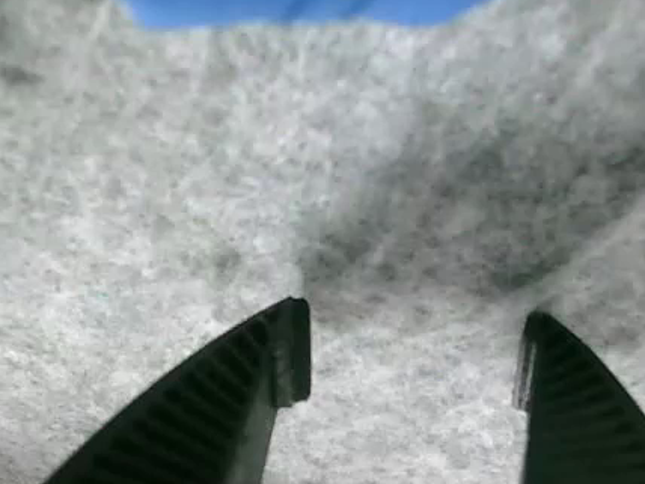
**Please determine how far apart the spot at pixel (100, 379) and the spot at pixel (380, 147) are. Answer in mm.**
87 millimeters

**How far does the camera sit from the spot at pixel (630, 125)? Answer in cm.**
7.8 centimeters

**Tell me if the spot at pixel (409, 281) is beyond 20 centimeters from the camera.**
No

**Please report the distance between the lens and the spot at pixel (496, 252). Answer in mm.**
98 millimeters

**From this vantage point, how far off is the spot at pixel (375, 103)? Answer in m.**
0.083 meters

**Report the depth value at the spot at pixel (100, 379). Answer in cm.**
14.4 centimeters

